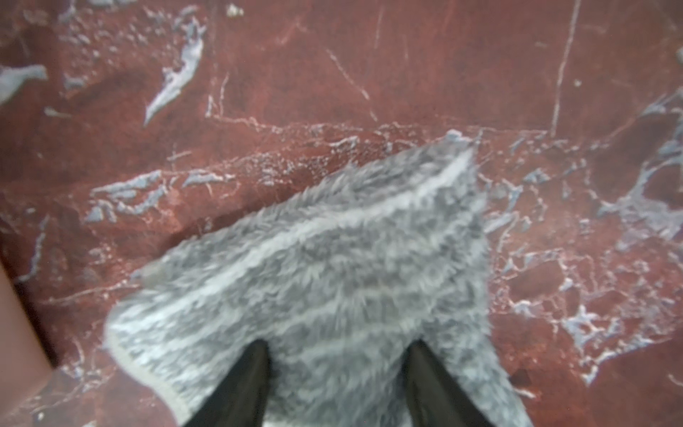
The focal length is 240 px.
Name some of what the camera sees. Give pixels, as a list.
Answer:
- cloth (332,258)

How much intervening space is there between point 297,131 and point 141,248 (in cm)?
7.5

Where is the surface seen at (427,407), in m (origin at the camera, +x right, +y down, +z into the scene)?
(0.029, 0.058, 0.075)

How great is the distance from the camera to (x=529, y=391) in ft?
0.333

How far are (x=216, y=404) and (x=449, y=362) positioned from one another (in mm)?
75

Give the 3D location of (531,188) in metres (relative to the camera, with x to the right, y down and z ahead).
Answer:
(0.072, -0.007, 0.088)

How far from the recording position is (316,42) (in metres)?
0.081

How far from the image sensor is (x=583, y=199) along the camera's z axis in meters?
0.088

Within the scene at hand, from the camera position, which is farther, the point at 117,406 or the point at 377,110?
the point at 117,406

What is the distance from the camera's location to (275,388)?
8.5 cm

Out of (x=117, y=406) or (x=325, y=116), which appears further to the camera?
(x=117, y=406)

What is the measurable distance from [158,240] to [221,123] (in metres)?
0.050

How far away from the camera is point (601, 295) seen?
94 millimetres

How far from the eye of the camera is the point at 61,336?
0.101m

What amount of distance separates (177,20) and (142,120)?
3.4 cm

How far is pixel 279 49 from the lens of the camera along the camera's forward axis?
82mm

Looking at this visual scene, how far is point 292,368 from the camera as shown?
84 mm
